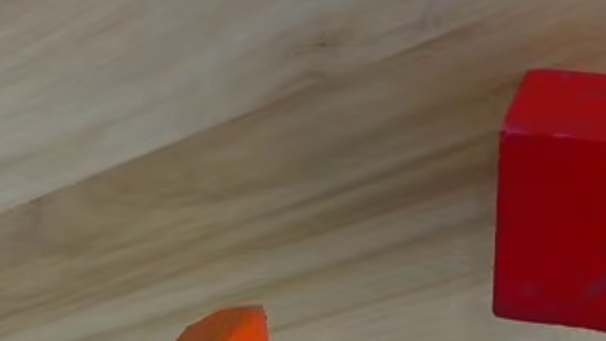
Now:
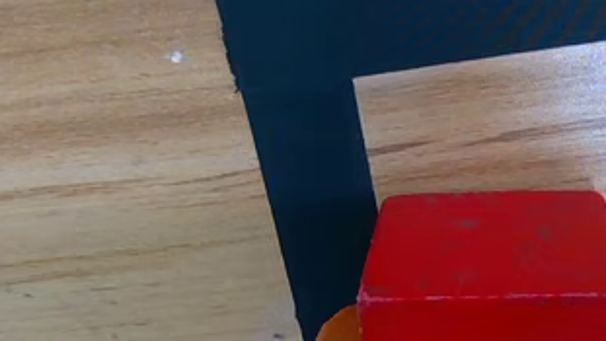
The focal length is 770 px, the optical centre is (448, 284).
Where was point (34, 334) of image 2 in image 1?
out of view
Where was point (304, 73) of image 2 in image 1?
out of view
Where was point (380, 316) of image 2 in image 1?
moved
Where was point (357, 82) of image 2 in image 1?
out of view
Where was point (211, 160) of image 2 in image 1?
out of view
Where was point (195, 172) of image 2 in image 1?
out of view
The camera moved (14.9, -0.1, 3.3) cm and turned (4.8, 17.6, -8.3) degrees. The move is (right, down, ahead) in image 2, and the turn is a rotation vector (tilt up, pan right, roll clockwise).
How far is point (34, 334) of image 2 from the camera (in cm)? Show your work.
In image 1: out of view, so can't triangulate
Depth by eye ~ 15.7 cm
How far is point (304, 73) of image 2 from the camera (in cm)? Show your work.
In image 1: out of view, so can't triangulate
Depth by eye ~ 13.4 cm
